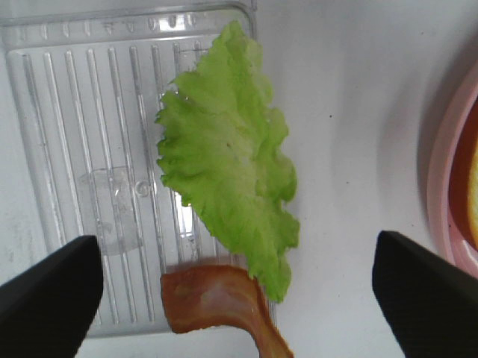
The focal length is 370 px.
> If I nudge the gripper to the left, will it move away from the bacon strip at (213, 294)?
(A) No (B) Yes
A
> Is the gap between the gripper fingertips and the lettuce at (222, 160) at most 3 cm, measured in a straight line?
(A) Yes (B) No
B
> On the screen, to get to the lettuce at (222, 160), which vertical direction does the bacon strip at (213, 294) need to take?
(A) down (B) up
B
